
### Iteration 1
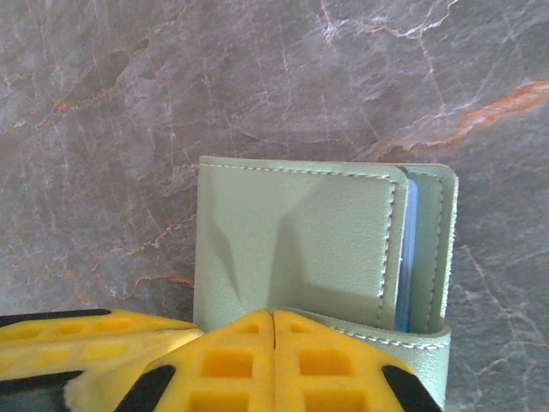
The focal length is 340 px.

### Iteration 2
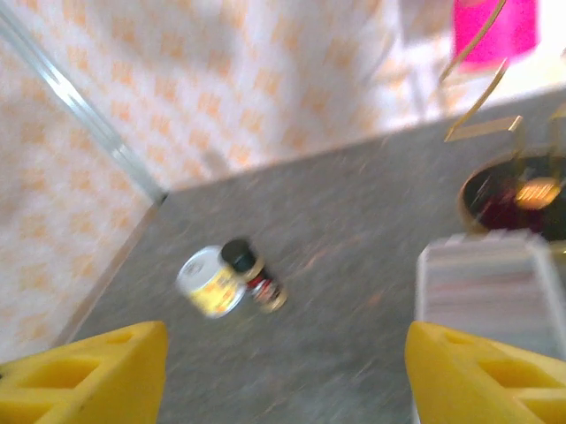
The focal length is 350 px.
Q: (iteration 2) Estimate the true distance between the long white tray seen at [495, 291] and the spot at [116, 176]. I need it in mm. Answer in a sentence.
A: distance from the long white tray seen at [495, 291] to the spot at [116, 176] is roughly 820 millimetres
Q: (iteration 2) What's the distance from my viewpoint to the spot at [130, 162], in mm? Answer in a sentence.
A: The spot at [130, 162] appears at a camera distance of 851 millimetres.
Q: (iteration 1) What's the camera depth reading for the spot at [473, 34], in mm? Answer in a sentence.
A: The camera is separated from the spot at [473, 34] by 87 millimetres.
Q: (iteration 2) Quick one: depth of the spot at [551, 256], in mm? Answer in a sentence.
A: The spot at [551, 256] has a depth from the camera of 321 millimetres.
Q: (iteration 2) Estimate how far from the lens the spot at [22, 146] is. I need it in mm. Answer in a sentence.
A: The distance between the lens and the spot at [22, 146] is 667 millimetres.
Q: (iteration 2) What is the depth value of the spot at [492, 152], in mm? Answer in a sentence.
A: The spot at [492, 152] is at a depth of 478 millimetres.
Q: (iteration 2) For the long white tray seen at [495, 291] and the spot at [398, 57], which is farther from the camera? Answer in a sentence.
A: Of the long white tray seen at [495, 291] and the spot at [398, 57], the one sitting further away is the spot at [398, 57].
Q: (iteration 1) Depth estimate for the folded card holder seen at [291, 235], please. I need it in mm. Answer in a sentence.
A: The distance between the lens and the folded card holder seen at [291, 235] is 94 millimetres.
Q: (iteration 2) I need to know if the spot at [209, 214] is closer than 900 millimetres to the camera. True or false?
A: true
